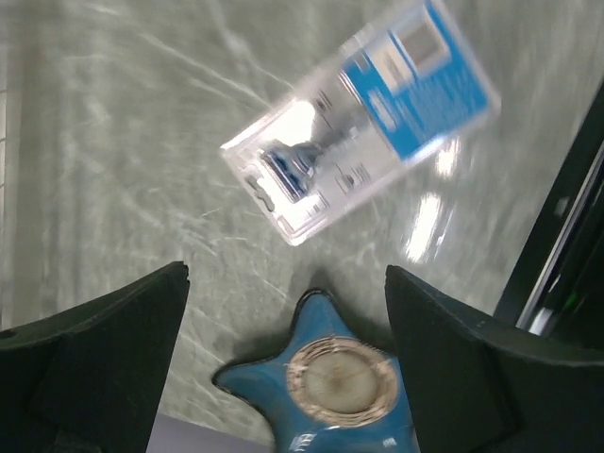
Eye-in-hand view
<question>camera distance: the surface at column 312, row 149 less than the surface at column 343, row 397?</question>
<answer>yes</answer>
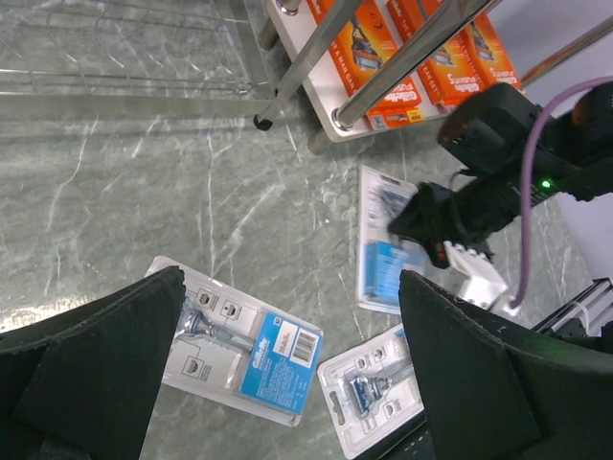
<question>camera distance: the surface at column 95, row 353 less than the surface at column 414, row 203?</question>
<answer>yes</answer>
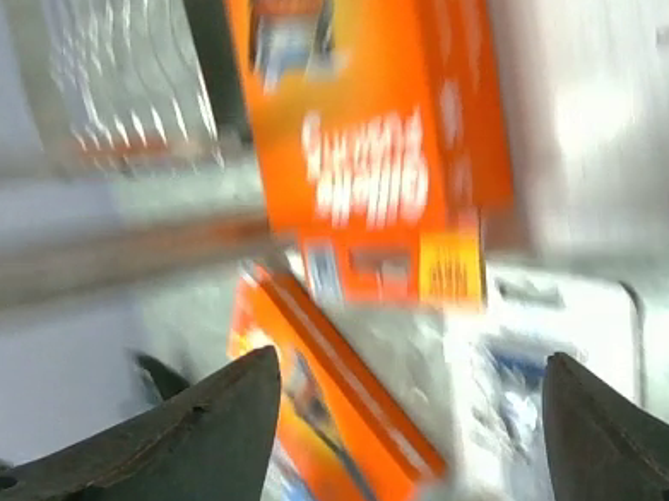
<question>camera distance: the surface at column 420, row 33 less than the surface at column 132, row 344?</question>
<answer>yes</answer>
